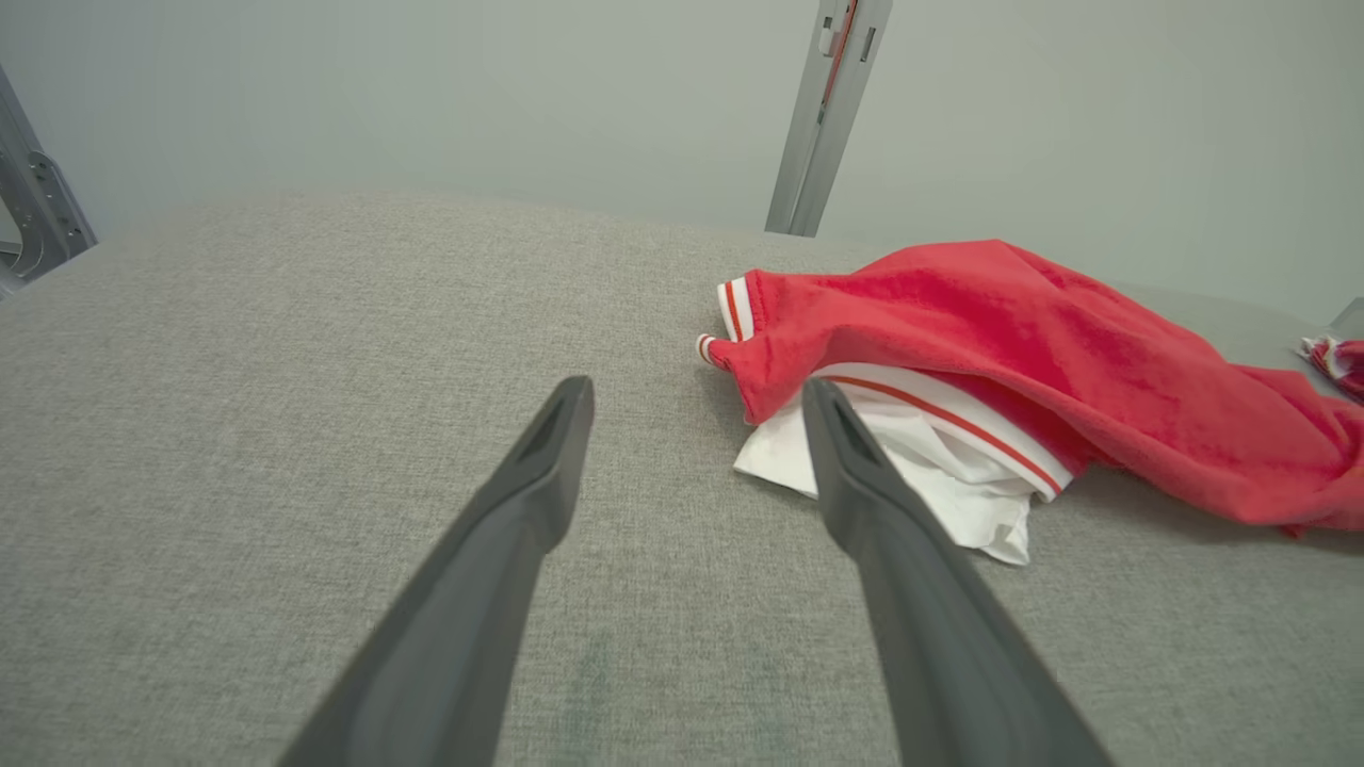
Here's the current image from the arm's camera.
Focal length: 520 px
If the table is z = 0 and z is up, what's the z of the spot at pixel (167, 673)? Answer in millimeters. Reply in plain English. Its height is 0 millimeters.
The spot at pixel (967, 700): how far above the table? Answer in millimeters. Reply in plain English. Its height is 109 millimeters.
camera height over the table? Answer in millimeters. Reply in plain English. It's 167 millimeters up.
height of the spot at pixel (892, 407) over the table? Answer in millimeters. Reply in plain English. Its height is 29 millimeters.
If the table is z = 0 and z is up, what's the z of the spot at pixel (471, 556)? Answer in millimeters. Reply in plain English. Its height is 101 millimeters.
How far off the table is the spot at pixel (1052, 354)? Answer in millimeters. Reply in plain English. It's 42 millimeters up.
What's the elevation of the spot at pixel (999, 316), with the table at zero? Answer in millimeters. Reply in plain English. It's 44 millimeters up.
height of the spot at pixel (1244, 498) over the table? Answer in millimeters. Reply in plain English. It's 24 millimeters up.
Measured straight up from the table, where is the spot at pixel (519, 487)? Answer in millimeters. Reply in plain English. Its height is 100 millimeters.
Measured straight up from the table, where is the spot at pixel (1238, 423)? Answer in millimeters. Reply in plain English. It's 37 millimeters up.
